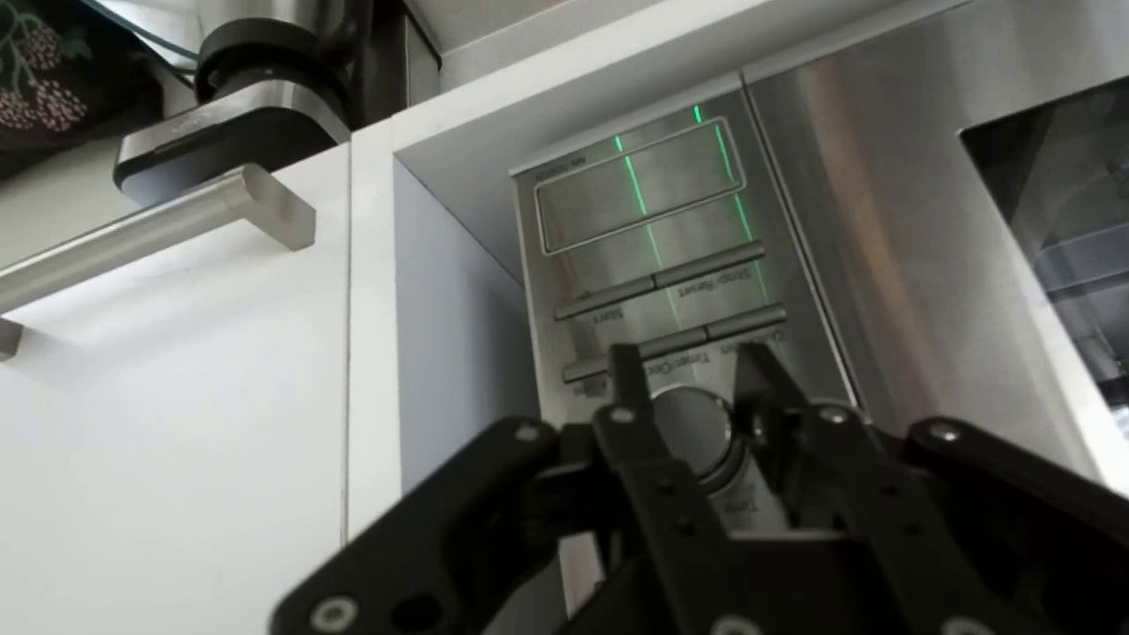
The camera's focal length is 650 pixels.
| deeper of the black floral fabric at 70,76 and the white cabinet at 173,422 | the black floral fabric |
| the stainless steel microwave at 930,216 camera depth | 18.3 centimeters |
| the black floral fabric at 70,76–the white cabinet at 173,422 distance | 98.9 centimeters |
